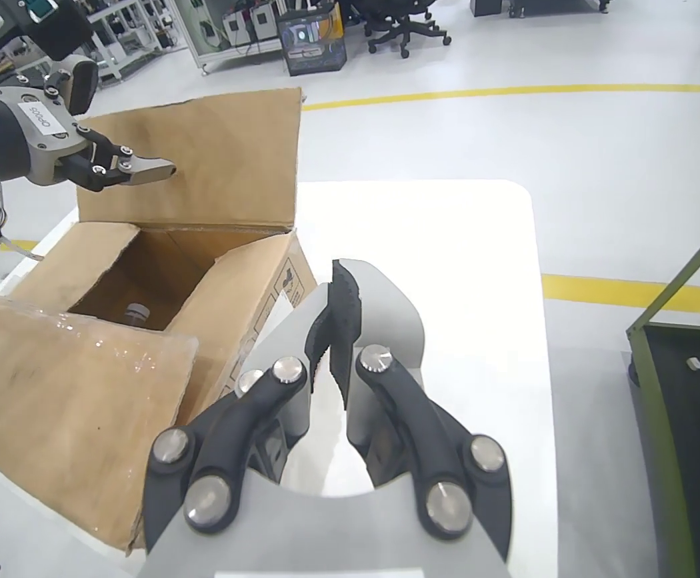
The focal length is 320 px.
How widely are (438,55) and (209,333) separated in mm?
2877

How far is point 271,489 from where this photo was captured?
2.35 inches

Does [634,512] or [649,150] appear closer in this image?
[634,512]

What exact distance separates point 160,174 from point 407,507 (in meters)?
0.34

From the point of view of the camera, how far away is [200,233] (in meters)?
0.32

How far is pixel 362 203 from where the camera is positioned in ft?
1.75

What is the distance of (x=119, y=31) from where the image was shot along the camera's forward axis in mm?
3788

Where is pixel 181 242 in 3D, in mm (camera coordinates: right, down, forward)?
(-184, -51, 338)

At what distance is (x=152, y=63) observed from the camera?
3962 mm

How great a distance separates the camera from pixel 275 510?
57 mm

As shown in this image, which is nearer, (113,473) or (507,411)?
(113,473)

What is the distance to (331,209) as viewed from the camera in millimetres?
539

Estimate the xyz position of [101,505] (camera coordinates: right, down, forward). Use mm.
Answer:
(-140, 122, 166)

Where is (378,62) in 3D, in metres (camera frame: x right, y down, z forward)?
(0.219, -1.802, 2.461)

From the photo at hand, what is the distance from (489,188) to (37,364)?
570 mm

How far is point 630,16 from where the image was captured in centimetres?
232.2

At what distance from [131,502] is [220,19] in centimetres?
393.3

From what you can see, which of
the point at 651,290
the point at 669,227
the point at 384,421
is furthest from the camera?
the point at 669,227

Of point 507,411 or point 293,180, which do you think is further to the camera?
point 507,411

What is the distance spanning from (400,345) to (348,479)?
256 millimetres

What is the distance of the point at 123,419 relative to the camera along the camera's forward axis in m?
0.20

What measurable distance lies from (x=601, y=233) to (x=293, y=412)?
1.43 metres

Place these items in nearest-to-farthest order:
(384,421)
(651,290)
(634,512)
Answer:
1. (384,421)
2. (634,512)
3. (651,290)
